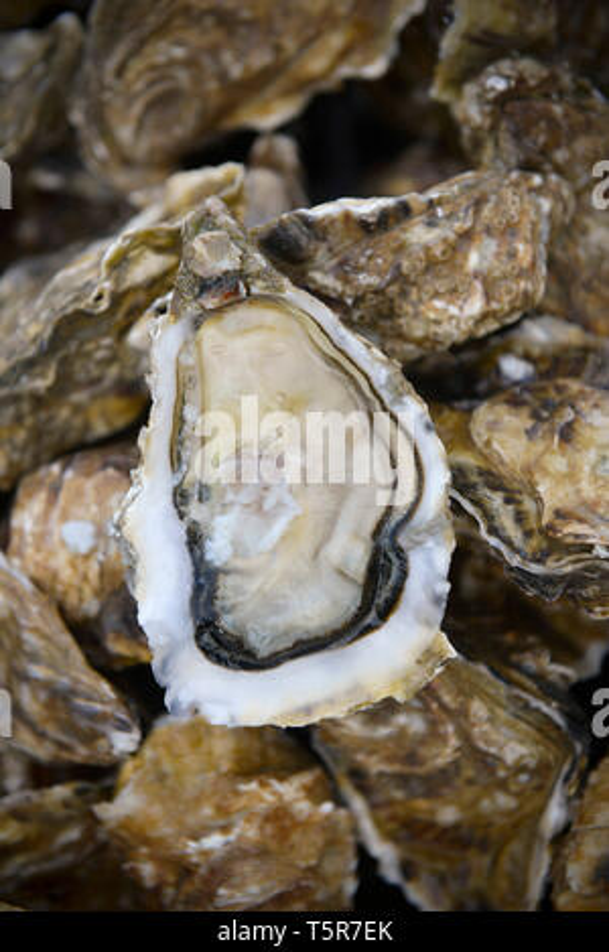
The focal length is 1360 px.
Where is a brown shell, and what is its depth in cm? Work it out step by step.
Pixel: (425, 258)
Opposite edges: (283, 270), (547, 246)
Size in pixels = sqrt((547 - 283)**2 + (270 - 246)**2) = 265 px
True size ~ 5.3 cm
Distance = focal length * true size / size in pixels = 1360 * 5.3 / 265 = 27.2 cm
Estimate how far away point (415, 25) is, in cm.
31.7
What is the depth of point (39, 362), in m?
0.287
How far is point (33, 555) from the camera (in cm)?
29.6
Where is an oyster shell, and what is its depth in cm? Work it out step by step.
Pixel: (264, 528)
Opposite edges: (216, 199), (317, 715)
Size in pixels = sqrt((317 - 216)**2 + (715 - 199)**2) = 526 px
True size ~ 10.0 cm
Distance = focal length * true size / size in pixels = 1360 * 10.0 / 526 = 25.9 cm
